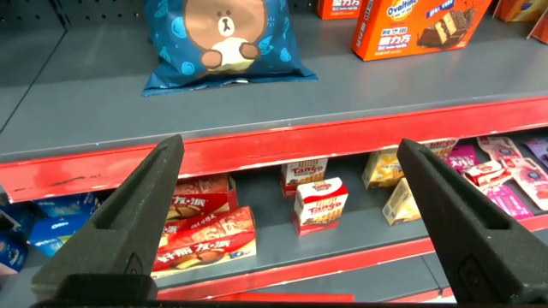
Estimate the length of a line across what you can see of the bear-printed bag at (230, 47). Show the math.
Actual span: about 16.8 cm
Opposite edges: (156, 47), (297, 47)
Apparent span = 297 - 156 = 141 px
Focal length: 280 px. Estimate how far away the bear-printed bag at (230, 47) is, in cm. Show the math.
Distance from the camera = focal length * actual span / apparent span = 280 * 16.8 / 141 = 33.4 cm
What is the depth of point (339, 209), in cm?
63.4
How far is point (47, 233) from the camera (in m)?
0.526
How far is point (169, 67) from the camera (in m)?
0.332
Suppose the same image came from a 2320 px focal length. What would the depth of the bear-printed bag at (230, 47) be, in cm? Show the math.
Distance from the camera = focal length * actual span / apparent span = 2320 * 16.8 / 141 = 276.4 cm
